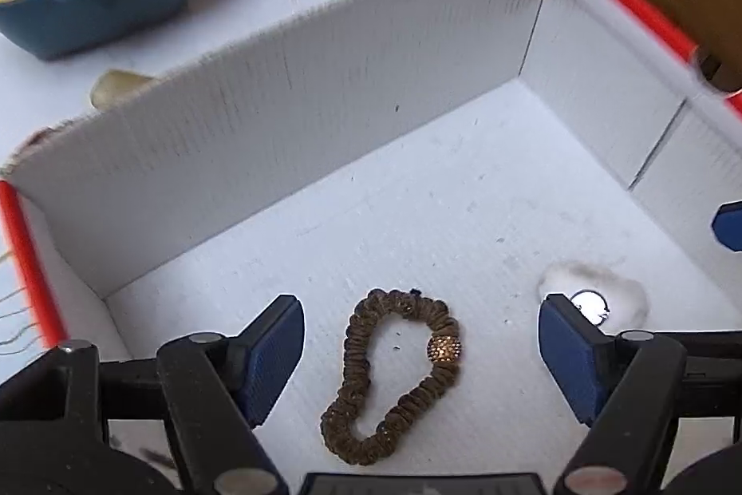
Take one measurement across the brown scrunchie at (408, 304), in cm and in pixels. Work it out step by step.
Physical size ≈ 4.6 cm
Edges: (343, 365), (442, 394)
Size in pixels = √((442 - 343)² + (394 - 365)²) = 103 px
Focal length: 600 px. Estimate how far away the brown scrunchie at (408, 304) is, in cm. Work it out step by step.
Distance from the camera = focal length · physical size / size in pixels = 600 · 4.6 / 103 = 26.8 cm
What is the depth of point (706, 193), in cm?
28.2
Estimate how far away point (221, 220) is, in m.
0.284
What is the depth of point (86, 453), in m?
0.059
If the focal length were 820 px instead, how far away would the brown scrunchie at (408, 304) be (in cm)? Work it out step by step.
Distance from the camera = focal length · physical size / size in pixels = 820 · 4.6 / 103 = 36.6 cm
